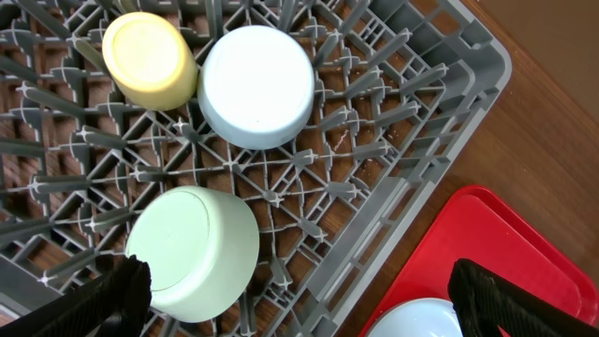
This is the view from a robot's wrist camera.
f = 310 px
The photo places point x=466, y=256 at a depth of 40.9 cm.
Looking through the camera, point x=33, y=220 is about 28.9 cm away.
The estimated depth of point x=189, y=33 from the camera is 32.3 cm.
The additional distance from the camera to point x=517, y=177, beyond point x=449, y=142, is 12.8 cm.
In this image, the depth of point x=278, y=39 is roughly 27.3 cm.
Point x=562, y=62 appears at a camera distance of 43.9 cm.
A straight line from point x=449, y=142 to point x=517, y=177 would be 20.9 cm long.
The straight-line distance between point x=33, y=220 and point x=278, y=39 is 29.0 cm.
